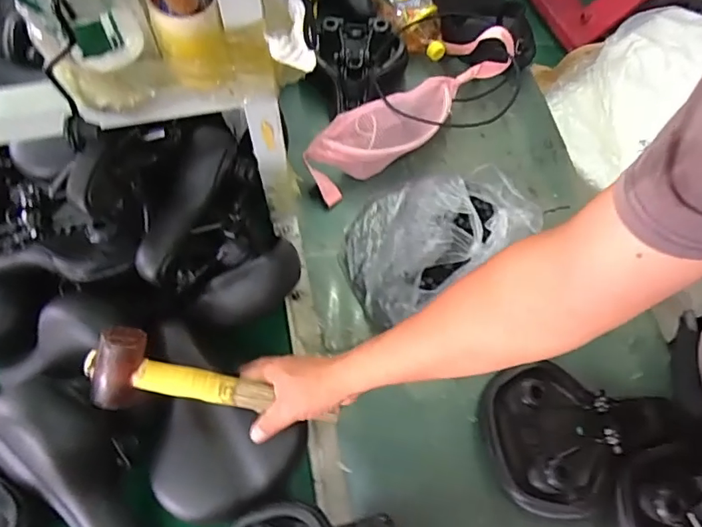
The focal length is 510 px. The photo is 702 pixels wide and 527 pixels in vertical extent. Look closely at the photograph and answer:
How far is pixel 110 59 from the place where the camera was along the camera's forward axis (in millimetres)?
487

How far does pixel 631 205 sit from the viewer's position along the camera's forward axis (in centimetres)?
31.6

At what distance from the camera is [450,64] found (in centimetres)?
96.9

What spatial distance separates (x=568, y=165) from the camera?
34.72 inches

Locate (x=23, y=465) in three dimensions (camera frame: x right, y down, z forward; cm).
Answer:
(-36.6, 22.5, 57.1)

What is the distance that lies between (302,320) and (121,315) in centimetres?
24.1

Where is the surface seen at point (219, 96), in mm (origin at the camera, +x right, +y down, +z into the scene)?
(-147, -186, 570)

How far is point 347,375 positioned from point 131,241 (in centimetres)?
32.4

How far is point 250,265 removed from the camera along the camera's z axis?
2.041ft

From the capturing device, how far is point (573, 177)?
2.874ft

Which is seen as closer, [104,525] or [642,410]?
[104,525]

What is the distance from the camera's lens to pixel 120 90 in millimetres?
518

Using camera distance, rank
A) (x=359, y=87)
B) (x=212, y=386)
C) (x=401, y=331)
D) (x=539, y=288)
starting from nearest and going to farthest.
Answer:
1. (x=539, y=288)
2. (x=401, y=331)
3. (x=212, y=386)
4. (x=359, y=87)

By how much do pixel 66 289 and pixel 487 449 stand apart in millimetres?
587

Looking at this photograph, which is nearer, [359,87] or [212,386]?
[212,386]

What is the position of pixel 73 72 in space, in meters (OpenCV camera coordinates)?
(-0.266, -0.183, 0.490)

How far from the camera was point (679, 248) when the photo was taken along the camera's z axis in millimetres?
305

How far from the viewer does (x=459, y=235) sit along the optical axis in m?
0.69

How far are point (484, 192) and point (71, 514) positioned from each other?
69.2 cm

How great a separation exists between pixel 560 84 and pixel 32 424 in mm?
1202

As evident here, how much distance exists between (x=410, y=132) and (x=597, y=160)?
51.2 cm

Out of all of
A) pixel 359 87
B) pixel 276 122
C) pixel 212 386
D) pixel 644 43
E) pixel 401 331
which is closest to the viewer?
pixel 401 331
